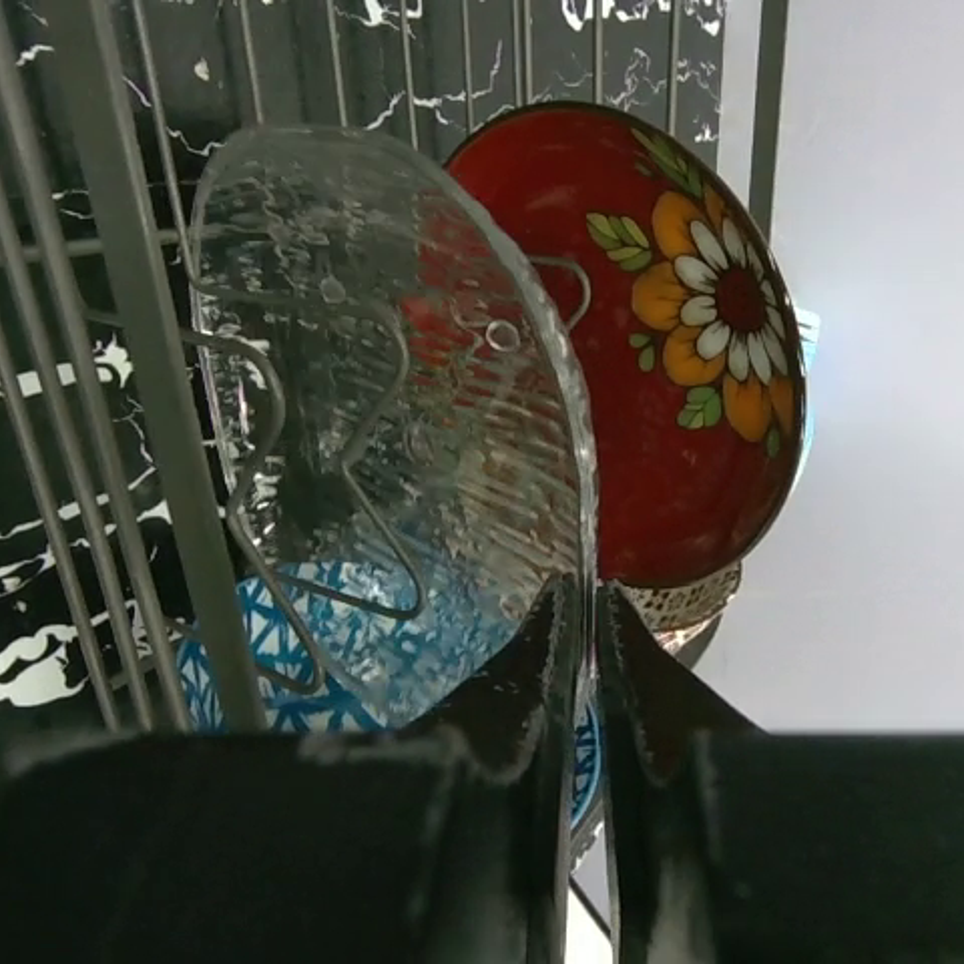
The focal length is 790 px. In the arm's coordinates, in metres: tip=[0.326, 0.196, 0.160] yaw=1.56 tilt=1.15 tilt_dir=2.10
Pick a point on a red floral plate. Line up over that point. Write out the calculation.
Red floral plate: pixel (687, 340)
Spot straight below the gripper: (120, 474)
Error right in the picture ≈ 0.107 m
Error up in the picture ≈ 0.027 m
Picture right, in the arm's axes = (cos(yaw), sin(yaw)) = (cos(1.56), sin(1.56)) = (0.011, 1.000)
Picture up, in the arm's axes = (-sin(yaw), cos(yaw)) = (-1.000, 0.011)
Move = error right × picture right + error up × picture up = 0.107 × (0.011, 1.000) + 0.027 × (-1.000, 0.011) = (-0.026, 0.107) m
Target = tip + move = (0.326, 0.196) + (-0.026, 0.107) = (0.300, 0.303) m
Distance to move = √((-0.026)² + 0.107²) = 0.110 m
Lined up before the move (within 0.02 m)? 0.110 ≥ 0.02, so no
